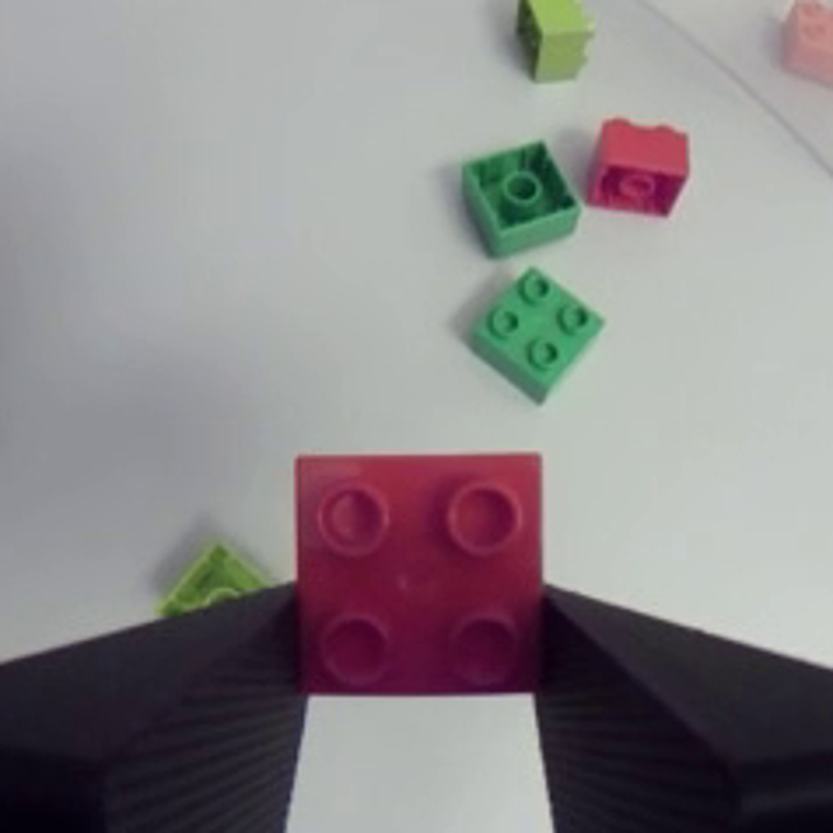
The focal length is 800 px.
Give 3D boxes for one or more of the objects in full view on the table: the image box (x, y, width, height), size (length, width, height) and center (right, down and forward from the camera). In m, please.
1. green toy brick: [472, 270, 130, 132], [0.034, 0.031, 0.023], [0.039, -0.025, 0.262] m
2. green toy brick: [466, 144, 115, 112], [0.038, 0.037, 0.024], [0.036, -0.075, 0.275] m

